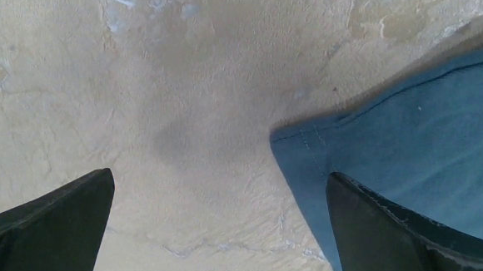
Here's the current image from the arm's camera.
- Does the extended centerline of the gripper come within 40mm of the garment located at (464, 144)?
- no
